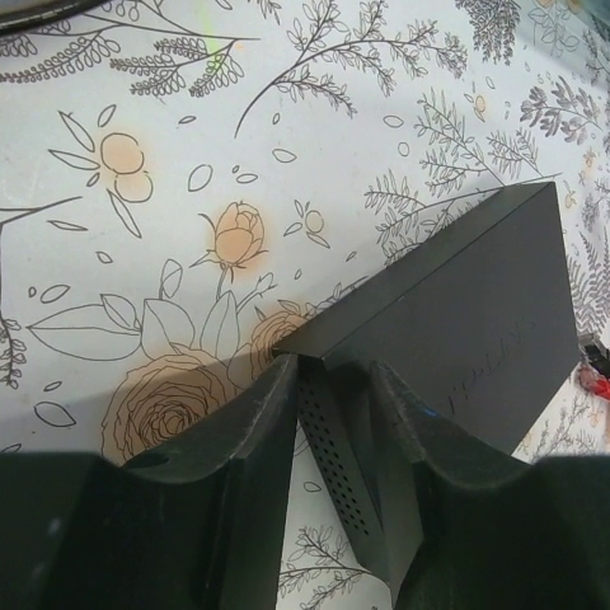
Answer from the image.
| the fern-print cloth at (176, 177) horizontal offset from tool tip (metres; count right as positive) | -0.042 |
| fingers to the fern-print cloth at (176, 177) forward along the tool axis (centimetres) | 3.0 |
